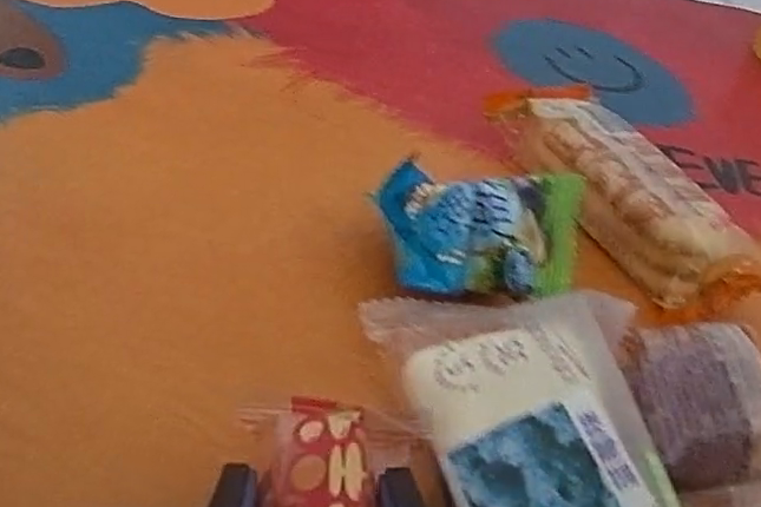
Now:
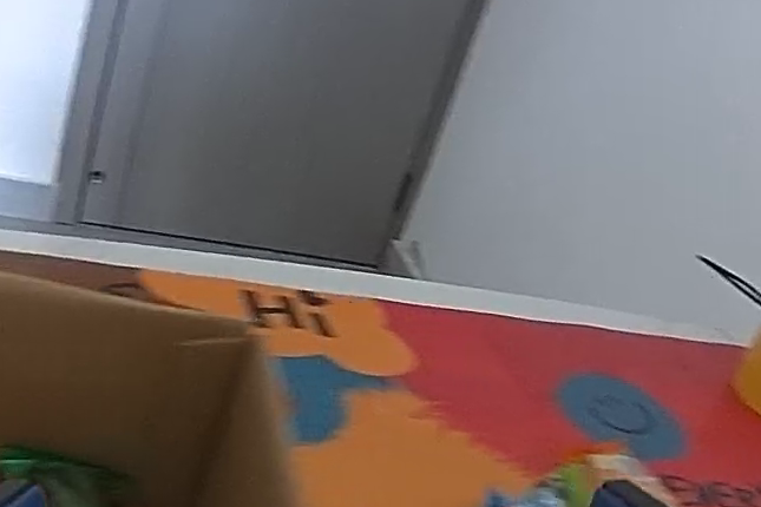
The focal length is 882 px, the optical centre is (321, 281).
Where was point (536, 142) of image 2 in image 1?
out of view
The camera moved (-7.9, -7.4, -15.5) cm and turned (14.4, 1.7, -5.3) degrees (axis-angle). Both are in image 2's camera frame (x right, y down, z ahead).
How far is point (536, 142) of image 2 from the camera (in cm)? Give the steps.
Same point in image 1: out of view, so can't triangulate
Estimated depth ≈ 171.7 cm
